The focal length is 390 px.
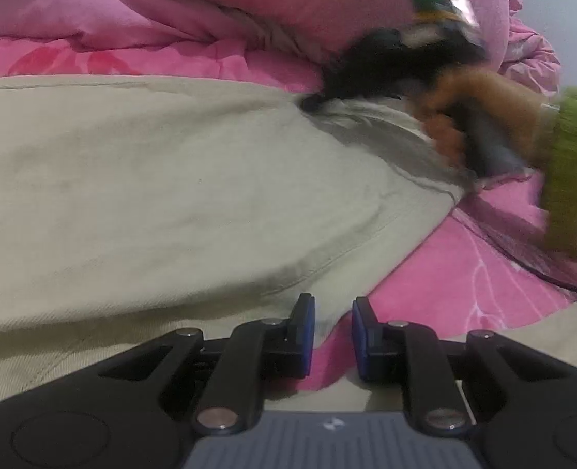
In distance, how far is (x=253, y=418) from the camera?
0.212 feet

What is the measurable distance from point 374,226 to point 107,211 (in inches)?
5.29

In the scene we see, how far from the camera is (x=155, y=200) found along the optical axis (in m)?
0.168

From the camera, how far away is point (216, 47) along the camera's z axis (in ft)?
1.208

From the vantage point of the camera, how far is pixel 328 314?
5.75 inches

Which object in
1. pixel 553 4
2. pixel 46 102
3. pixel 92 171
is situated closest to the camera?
pixel 92 171

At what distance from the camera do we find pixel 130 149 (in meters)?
0.191

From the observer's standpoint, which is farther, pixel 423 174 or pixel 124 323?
pixel 423 174

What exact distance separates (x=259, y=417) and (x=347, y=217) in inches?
5.71

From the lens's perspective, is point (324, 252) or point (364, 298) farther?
point (324, 252)

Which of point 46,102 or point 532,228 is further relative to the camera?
point 532,228

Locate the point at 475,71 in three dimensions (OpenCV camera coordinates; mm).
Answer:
(138, -123, 246)

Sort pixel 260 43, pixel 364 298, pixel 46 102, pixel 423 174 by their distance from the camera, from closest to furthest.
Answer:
1. pixel 364 298
2. pixel 46 102
3. pixel 423 174
4. pixel 260 43

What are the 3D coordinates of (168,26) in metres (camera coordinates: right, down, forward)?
(-0.126, -0.205, 0.335)

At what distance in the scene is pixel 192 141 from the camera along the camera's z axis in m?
0.219

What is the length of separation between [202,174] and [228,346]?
0.124 metres

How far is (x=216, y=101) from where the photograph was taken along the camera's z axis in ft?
0.859

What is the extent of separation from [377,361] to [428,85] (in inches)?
9.78

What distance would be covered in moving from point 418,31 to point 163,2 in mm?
246

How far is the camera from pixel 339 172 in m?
0.241

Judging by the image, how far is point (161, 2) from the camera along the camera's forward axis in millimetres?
316

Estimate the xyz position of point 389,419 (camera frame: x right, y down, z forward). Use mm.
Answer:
(17, 33, 62)

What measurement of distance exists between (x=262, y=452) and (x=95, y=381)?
0.040m
